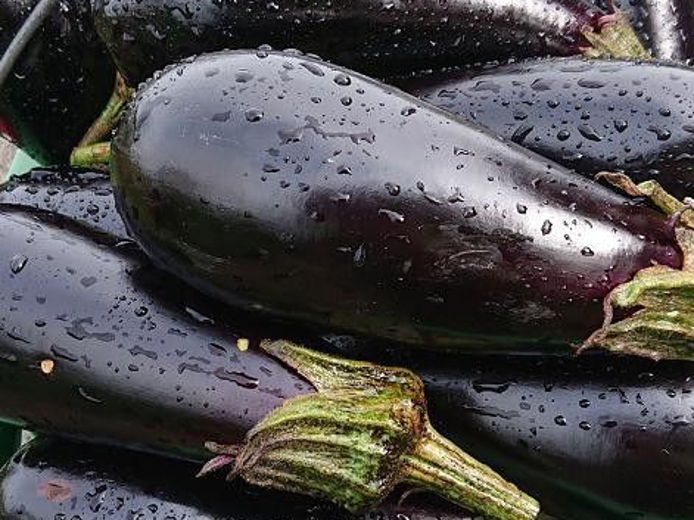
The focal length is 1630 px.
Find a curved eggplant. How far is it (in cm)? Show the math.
Position in the image: (369, 211)
Edges: (112, 145), (678, 264)
Apparent size = √((678 − 112)² + (264 − 145)²) = 578 px
Actual size ≈ 16.9 cm
Depth = focal length × actual size / apparent size = 1630 × 16.9 / 578 = 47.7 cm
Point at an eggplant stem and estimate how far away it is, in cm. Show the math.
Position in the image: (367, 441)
Edges: (273, 411), (535, 503)
Apparent size = √((535 − 273)² + (503 − 411)²) = 278 px
Actual size ≈ 8.3 cm
Depth = focal length × actual size / apparent size = 1630 × 8.3 / 278 = 48.7 cm
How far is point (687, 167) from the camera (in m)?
0.518
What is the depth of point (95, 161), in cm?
61.2
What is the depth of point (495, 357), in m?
0.510
